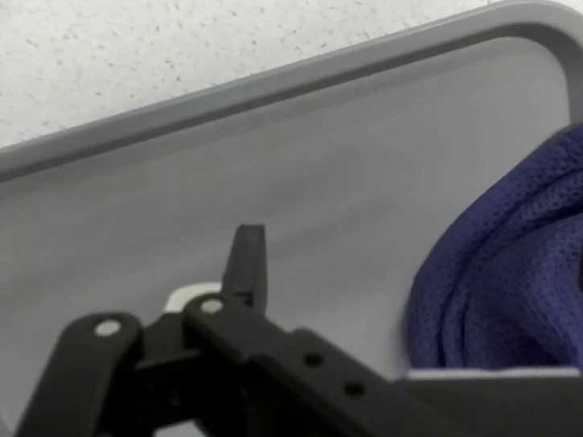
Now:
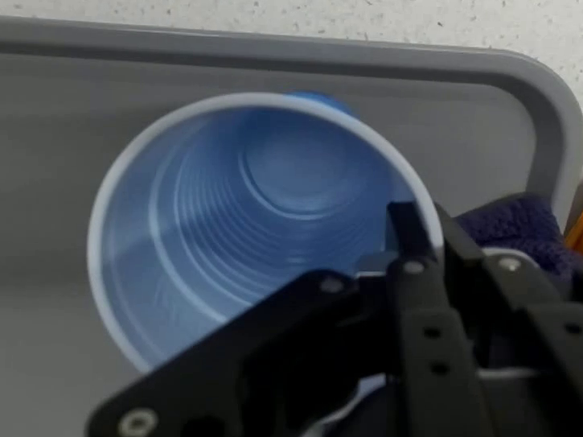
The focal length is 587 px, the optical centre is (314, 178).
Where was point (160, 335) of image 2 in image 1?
hidden
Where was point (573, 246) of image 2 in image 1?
out of view
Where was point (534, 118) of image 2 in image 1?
[555, 52]
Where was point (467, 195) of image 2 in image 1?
[514, 147]
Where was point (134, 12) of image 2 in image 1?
[148, 90]
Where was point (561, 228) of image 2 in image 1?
out of view
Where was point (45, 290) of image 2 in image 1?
hidden
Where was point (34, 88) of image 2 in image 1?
[84, 190]
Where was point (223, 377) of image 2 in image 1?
on the gripper
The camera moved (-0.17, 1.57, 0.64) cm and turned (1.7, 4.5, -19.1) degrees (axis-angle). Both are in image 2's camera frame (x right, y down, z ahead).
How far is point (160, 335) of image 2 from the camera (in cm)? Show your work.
In image 1: hidden, so can't triangulate
Depth ≈ 17.6 cm
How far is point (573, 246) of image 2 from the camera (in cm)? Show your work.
In image 1: out of view, so can't triangulate
Depth ≈ 31.6 cm
